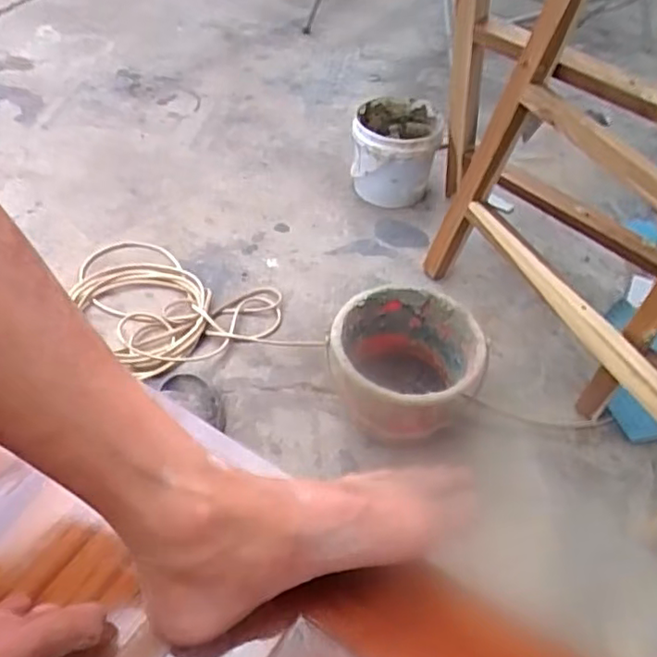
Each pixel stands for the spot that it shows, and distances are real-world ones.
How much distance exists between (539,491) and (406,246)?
23.49 inches

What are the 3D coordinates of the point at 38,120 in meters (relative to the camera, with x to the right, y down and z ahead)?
(-0.793, -0.568, 1.690)

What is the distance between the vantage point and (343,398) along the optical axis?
1.050 m

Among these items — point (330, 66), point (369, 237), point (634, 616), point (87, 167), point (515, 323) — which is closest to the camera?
point (634, 616)

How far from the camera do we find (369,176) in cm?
136.2

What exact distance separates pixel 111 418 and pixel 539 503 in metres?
0.759

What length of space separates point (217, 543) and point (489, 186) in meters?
0.931

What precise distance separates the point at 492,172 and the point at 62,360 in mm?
951

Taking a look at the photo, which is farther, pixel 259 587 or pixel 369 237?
pixel 369 237

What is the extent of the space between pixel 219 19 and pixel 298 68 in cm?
58.4

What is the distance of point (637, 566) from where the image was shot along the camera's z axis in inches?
34.97

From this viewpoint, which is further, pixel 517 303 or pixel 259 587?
pixel 517 303

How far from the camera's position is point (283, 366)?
3.575 feet

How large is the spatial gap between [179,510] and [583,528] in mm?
754

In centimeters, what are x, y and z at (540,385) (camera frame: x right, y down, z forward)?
(37.8, 10.1, 110.0)

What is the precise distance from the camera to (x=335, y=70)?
1909 mm

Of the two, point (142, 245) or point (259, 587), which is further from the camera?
point (142, 245)

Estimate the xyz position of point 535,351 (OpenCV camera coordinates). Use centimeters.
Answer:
(38.3, 4.2, 114.3)

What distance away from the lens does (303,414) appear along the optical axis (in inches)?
40.30

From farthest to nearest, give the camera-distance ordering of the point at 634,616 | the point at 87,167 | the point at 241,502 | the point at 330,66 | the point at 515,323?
the point at 330,66 > the point at 87,167 > the point at 515,323 > the point at 634,616 > the point at 241,502

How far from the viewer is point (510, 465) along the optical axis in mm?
958

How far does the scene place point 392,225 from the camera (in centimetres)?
141.6

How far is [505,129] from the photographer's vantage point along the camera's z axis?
1069mm
